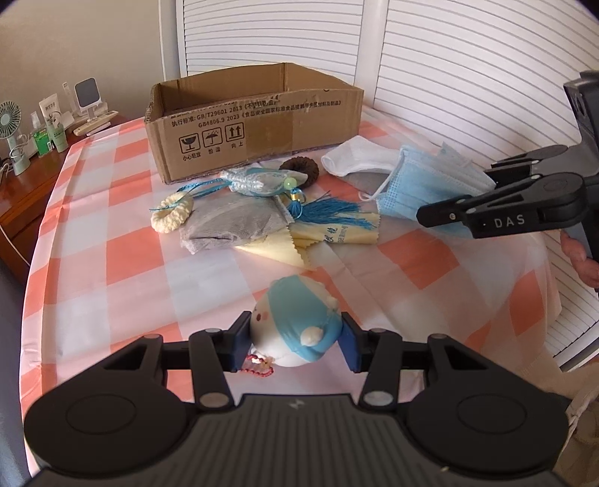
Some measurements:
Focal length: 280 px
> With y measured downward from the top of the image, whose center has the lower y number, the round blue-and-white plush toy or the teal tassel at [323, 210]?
the teal tassel
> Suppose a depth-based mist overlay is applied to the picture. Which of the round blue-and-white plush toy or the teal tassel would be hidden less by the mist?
the round blue-and-white plush toy
